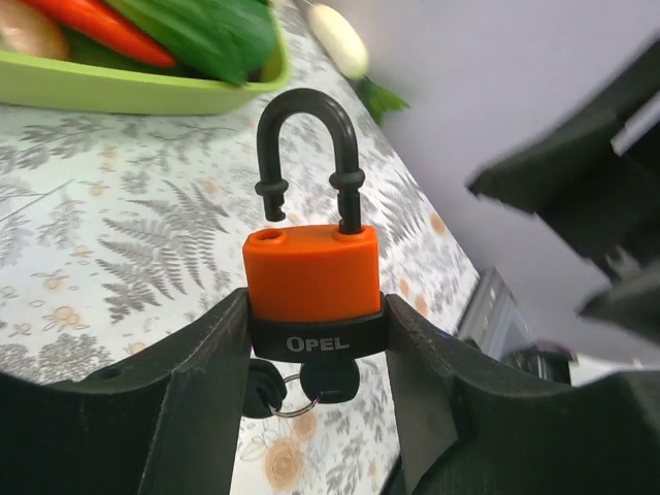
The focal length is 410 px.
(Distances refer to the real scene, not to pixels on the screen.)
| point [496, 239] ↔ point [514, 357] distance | 29 cm |
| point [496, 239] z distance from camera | 72 cm |
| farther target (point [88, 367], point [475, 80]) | Point [475, 80] |
